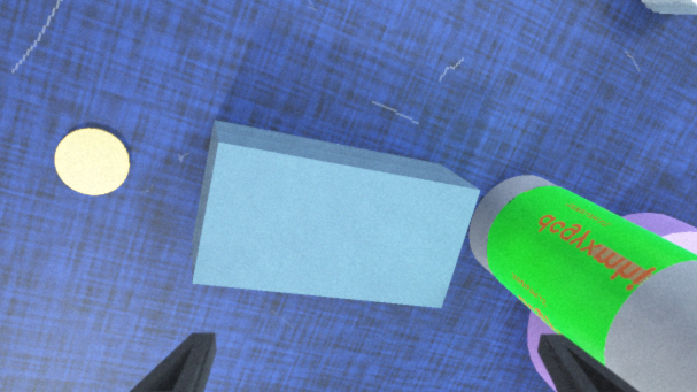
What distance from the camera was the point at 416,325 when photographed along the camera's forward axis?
247 mm

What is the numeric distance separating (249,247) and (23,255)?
0.279 feet

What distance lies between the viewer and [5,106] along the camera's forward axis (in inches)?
6.82

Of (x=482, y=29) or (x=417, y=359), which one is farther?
(x=417, y=359)

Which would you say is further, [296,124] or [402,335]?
[402,335]

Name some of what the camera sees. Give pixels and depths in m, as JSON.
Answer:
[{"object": "bottle", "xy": [602, 284], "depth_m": 0.165}, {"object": "coin", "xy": [92, 161], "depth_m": 0.184}, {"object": "block", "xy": [326, 220], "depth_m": 0.179}]

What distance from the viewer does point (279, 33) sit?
0.189 meters

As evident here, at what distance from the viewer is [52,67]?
0.568 feet

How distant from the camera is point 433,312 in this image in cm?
24.7

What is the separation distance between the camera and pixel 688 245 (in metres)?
0.242

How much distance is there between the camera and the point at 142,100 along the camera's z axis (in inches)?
7.23

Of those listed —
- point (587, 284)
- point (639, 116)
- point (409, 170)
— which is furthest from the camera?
point (639, 116)

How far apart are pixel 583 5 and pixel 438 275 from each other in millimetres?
123

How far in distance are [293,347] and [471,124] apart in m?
0.121

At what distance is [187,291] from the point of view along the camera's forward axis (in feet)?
0.693

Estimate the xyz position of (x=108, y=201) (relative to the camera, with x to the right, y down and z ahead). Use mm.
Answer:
(-86, 2, 192)

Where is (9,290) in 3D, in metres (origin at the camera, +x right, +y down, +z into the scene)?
(-0.123, 0.034, 0.193)

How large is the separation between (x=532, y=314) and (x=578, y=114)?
9.7 centimetres
